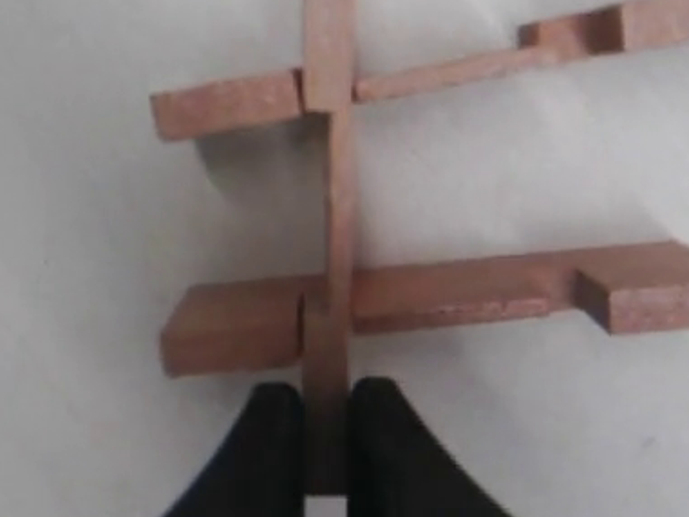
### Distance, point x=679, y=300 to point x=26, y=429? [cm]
10.1 cm

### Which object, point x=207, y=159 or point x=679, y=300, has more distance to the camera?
Point x=207, y=159

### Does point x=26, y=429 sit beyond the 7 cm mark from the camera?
Yes

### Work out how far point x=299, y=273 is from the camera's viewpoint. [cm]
14.1 cm

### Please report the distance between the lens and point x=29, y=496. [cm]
14.6 cm

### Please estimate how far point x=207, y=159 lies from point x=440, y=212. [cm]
3.7 cm

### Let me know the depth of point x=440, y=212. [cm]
13.9 cm

